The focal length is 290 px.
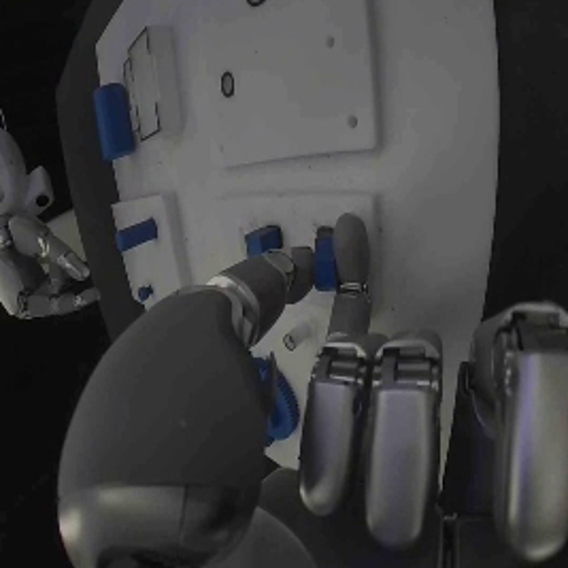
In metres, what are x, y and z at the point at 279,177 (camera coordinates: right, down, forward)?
(-0.003, -0.048, 0.160)

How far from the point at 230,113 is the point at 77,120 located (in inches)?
16.30

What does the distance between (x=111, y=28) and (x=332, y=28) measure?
0.916 feet

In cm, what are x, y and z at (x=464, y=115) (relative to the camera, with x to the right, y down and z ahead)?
(6.8, -5.2, 9.2)

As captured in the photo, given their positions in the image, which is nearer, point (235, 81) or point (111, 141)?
point (235, 81)

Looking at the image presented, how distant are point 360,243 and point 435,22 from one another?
0.08m

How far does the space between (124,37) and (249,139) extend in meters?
0.20

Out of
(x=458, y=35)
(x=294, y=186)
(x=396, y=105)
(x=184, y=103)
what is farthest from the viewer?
(x=184, y=103)

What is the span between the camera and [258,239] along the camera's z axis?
151 millimetres

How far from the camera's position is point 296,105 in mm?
129

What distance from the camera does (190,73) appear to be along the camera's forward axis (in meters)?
0.18

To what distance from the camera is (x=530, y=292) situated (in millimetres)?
95

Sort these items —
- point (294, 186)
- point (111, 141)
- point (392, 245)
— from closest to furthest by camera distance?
point (392, 245)
point (294, 186)
point (111, 141)

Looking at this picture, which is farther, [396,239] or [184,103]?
[184,103]

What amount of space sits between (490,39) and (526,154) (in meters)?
0.04

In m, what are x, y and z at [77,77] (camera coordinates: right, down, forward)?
(-0.327, -0.266, 0.353)

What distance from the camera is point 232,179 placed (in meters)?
0.18

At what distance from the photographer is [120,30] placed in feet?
0.75

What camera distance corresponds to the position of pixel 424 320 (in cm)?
12.8

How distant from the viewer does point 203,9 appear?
0.484 ft

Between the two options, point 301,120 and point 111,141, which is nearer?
point 301,120

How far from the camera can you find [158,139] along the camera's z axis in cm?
23.1

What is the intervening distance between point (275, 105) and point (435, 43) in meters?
0.08
